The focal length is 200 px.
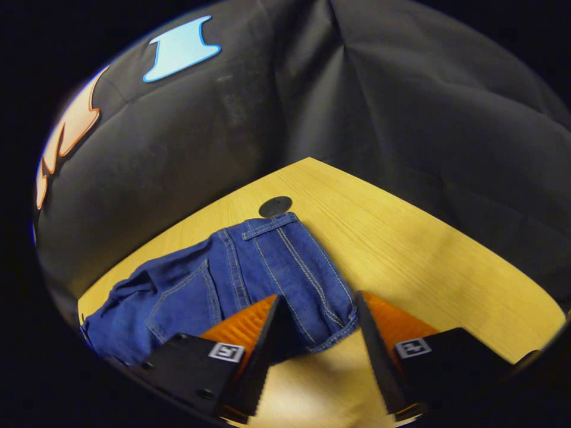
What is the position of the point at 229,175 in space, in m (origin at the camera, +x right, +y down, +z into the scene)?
(-0.121, -0.091, 0.385)

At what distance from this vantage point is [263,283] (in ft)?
0.531

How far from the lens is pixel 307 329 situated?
0.386ft

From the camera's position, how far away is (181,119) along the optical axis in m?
0.275

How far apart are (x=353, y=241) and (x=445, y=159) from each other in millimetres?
462

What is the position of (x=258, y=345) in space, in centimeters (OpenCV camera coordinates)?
(-1.7, 7.2, 7.2)

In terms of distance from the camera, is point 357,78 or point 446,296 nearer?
point 446,296

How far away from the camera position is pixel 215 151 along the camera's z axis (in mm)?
343

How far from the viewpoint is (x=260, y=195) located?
34.0 centimetres

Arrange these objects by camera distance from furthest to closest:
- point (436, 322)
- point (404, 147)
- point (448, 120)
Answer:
1. point (404, 147)
2. point (448, 120)
3. point (436, 322)

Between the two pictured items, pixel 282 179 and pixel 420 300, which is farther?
pixel 282 179

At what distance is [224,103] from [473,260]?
46.2 cm

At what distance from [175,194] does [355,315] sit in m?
0.386

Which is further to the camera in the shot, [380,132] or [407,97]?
[380,132]

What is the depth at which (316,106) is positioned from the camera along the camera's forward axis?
1.244 feet

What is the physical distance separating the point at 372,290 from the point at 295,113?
1.367 ft

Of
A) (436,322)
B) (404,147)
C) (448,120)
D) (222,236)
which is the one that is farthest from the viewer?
(404,147)

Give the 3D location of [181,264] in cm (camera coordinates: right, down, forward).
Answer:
(-13.6, 7.0, 20.9)

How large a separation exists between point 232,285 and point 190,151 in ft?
0.954

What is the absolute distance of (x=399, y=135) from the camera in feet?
1.508

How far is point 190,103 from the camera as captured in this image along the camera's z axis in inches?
10.50

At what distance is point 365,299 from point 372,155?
1.825 feet

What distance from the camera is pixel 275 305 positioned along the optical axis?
0.119 metres
